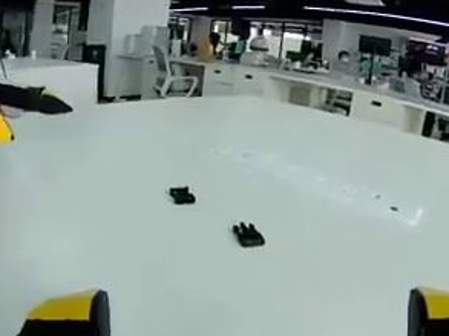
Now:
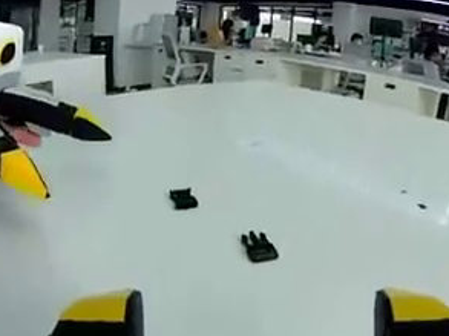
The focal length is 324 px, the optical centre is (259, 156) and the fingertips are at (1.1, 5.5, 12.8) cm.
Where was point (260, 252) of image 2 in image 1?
[249, 239]
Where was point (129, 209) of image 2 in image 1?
[127, 205]
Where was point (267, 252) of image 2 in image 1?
[256, 240]
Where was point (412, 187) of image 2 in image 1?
[394, 197]
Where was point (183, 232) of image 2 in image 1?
[179, 226]
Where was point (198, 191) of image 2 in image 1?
[194, 189]
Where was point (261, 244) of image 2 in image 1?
[250, 234]
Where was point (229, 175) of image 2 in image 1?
[222, 180]
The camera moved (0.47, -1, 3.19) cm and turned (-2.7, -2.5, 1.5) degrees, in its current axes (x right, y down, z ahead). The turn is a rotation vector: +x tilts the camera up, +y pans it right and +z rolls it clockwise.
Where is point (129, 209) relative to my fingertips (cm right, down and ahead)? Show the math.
In image 1: (127, 205)
Lens distortion: noticeable, but triangulation still works here
With the camera's turn undone = (127, 205) rotated by (2.7, 2.5, -1.5) degrees = (145, 192)
Disparity in y = 192 - 209 = -17 px
Pixels from centre = 192 - 156 = 36 px
Depth = (focal length · move down - pixels from centre · move ahead) / disparity = (324 · (-1) - 36 · 3.19) / (-17) = (-324 - 114.84) / (-17) = -438.84 / (-17) = 25.8 cm
Right of the camera ≈ -11.0 cm
Down from the camera ≈ 4.5 cm
From the fingertips = (right, down, depth) - fingertips = (-11.0, 4.5, 25.8) - (1.1, 5.5, 12.8) = (-12.1, -1.0, 13.0) cm
Would the fingertips close on that exact spot? no
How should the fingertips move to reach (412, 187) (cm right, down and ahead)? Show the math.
In image 1: (394, 197)
Lens distortion: too large to triangulate
Depth ≈ 34.0 cm
Right of the camera ≈ 17.6 cm
Down from the camera ≈ 3.6 cm
From the fingertips = (right, down, depth) - fingertips = (17.6, 3.6, 34.0) - (1.1, 5.5, 12.8) = (16.5, -1.9, 21.2) cm
Would the fingertips close on that exact spot? no
